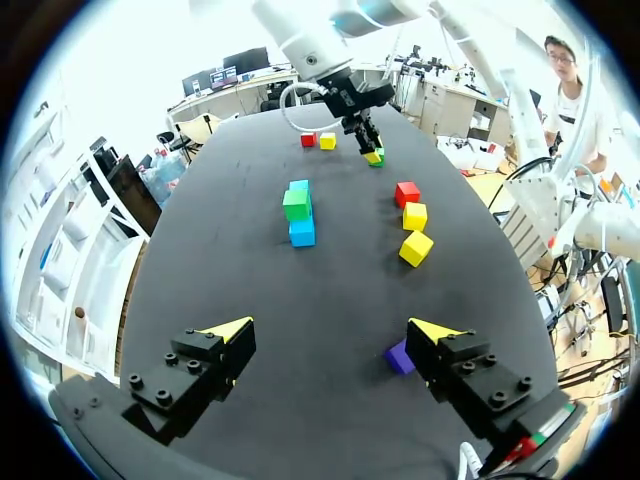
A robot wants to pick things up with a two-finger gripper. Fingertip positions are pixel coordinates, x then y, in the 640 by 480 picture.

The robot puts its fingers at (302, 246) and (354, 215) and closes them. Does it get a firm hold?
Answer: No

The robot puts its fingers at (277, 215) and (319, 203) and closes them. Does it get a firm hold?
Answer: Yes

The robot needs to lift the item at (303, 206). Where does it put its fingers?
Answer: [[280, 221], [319, 216]]

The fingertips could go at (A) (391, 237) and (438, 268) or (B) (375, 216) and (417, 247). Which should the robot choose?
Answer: A

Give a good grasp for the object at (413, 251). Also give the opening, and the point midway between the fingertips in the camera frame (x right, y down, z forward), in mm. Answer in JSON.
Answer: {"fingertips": [[393, 239], [434, 266]], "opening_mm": 68, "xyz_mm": [113, 11, 267]}

